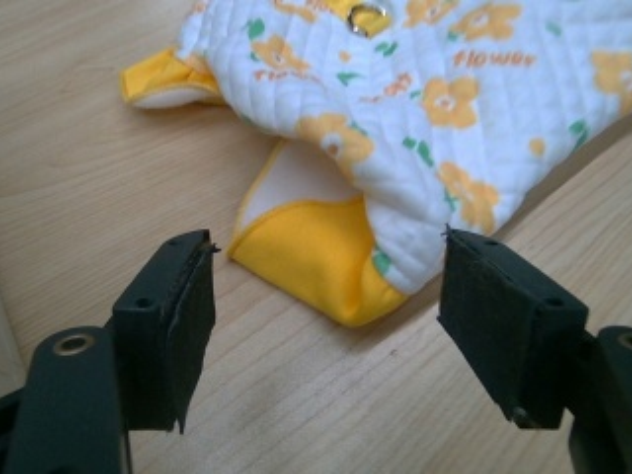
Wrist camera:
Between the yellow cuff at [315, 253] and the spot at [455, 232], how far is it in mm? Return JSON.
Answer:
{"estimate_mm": 62}
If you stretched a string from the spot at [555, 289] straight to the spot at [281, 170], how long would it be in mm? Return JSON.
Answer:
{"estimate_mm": 122}
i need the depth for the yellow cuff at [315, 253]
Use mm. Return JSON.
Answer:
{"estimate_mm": 153}
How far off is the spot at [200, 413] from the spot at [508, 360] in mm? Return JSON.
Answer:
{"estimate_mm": 103}
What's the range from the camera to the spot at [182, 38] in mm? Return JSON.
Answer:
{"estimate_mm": 212}
